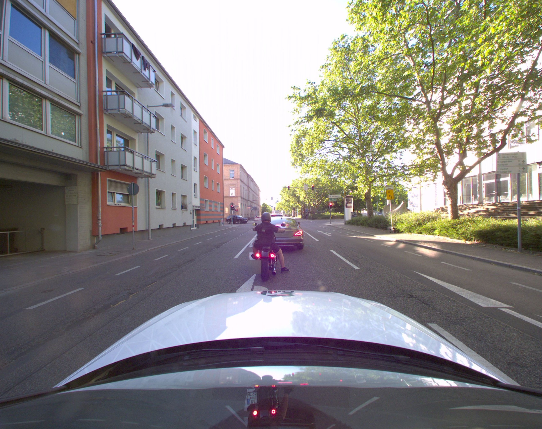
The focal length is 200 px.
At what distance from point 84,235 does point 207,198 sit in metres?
15.8

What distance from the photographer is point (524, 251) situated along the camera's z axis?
23.4 feet

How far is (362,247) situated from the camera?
912 centimetres

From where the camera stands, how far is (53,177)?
332 inches

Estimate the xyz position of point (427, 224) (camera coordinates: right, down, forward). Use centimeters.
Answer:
(898, 68, 1192)

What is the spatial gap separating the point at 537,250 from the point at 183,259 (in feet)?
40.4

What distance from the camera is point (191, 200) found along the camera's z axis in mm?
20114

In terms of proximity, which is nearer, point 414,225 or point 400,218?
point 414,225

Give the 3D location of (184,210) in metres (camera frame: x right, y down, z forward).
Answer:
(-8.23, -0.23, 18.47)

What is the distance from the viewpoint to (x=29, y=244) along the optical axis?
340 inches

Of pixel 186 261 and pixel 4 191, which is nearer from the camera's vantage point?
pixel 186 261

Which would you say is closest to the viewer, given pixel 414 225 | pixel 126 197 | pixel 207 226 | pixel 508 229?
pixel 508 229

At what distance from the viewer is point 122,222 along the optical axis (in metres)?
11.2

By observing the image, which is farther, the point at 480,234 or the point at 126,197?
the point at 126,197

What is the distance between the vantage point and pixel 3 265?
21.4 ft

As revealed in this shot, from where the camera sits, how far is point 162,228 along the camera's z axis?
15326 mm

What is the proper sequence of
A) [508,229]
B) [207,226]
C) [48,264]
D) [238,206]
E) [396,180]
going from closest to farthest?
[48,264], [508,229], [396,180], [207,226], [238,206]

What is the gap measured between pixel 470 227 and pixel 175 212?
18944 millimetres

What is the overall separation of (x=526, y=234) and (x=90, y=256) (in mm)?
16557

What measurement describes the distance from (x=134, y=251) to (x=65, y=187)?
4.04 metres

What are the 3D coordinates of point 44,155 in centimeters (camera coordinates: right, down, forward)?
(-777, -190, 683)

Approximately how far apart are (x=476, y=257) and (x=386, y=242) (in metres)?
4.09

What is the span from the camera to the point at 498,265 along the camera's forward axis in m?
6.09
